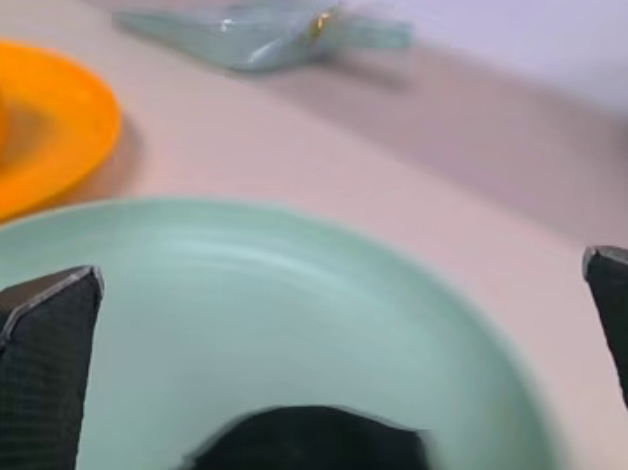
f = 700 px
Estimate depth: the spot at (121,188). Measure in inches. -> roughly 11.8 in
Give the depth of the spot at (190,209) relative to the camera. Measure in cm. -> roughly 26.2 cm
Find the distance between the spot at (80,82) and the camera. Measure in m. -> roughly 0.345 m
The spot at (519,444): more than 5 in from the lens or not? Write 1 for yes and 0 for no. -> 1
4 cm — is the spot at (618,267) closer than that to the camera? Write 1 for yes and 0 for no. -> 0
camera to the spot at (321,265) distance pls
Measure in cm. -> roughly 25.7 cm
